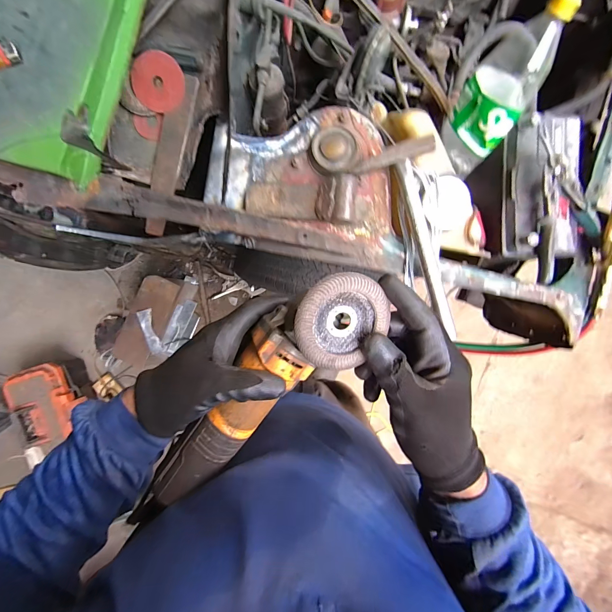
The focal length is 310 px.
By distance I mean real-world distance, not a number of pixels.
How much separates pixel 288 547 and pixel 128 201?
42.3cm

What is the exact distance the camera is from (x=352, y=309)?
26.5 centimetres

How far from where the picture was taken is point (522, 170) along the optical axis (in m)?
0.50

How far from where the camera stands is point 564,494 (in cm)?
163.1

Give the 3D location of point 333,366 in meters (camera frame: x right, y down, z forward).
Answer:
(0.024, 0.051, 0.264)

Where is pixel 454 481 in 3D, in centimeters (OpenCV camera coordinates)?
(12.4, 14.6, 26.0)

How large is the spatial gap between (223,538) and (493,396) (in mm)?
1629

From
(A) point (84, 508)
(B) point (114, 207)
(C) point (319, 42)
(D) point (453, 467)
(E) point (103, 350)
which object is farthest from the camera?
(E) point (103, 350)

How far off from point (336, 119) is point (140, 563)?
0.53 meters

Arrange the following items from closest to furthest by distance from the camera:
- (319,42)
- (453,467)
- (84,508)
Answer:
(453,467), (84,508), (319,42)

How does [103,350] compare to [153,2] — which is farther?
[103,350]

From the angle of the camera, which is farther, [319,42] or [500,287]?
[319,42]

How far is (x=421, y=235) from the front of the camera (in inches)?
16.74

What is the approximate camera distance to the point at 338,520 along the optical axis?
272mm

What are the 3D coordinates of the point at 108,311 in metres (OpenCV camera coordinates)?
(-0.861, 0.022, 1.366)

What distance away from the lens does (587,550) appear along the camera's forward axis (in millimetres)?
1666

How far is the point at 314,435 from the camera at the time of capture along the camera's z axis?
1.176 feet

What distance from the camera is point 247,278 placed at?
0.89 meters

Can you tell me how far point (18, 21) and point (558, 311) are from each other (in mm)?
821

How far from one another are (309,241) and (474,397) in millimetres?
1445

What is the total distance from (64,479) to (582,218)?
75.1cm

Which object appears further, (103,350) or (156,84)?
(103,350)

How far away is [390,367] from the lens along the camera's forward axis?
0.25 meters
